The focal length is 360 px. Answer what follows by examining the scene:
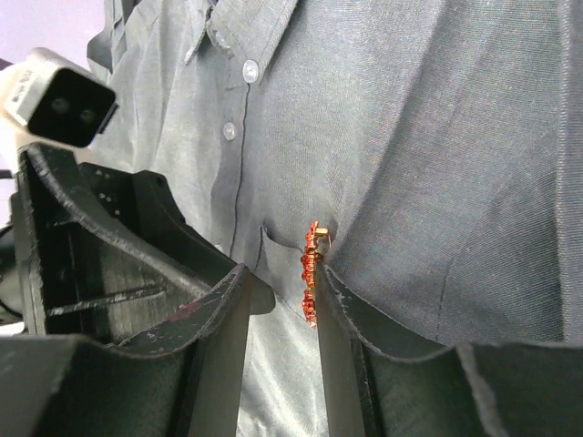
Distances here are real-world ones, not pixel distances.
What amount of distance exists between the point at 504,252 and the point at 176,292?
124 millimetres

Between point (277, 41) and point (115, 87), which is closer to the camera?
point (277, 41)

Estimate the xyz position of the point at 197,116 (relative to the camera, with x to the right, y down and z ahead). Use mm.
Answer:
(-72, -81, 274)

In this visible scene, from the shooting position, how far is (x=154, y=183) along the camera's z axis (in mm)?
227

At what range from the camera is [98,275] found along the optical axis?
163 millimetres

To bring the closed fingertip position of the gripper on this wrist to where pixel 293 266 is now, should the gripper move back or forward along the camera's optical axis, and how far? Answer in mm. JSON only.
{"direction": "forward", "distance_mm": 44}

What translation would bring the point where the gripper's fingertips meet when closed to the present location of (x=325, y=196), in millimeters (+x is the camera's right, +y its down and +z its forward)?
(20, -32, 21)

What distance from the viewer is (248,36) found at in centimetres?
19.2

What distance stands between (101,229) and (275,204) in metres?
0.090

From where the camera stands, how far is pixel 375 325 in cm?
8.5

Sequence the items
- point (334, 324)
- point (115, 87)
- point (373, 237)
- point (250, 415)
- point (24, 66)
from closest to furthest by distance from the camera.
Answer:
point (334, 324) < point (373, 237) < point (24, 66) < point (250, 415) < point (115, 87)

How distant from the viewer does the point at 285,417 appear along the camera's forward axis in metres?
0.206

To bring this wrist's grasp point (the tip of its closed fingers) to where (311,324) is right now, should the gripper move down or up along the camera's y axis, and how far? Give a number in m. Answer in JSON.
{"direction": "down", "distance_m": 0.029}

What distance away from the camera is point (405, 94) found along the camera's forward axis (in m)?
0.120

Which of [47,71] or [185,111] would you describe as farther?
[185,111]

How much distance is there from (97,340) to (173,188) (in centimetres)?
17.9

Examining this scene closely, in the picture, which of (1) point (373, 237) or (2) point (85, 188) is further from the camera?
(2) point (85, 188)

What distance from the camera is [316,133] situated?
6.78 inches

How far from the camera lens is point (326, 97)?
0.163m

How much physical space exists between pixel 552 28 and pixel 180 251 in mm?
189

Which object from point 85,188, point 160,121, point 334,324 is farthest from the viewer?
point 160,121

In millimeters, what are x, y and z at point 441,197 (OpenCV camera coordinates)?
(47, -8, 112)

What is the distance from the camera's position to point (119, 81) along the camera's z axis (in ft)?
1.258

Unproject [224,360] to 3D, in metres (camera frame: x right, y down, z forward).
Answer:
(-0.016, 0.033, 0.084)

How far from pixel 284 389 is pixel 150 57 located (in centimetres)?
31.2

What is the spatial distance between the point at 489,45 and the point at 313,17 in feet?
0.293

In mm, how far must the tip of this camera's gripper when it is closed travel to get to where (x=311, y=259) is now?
20
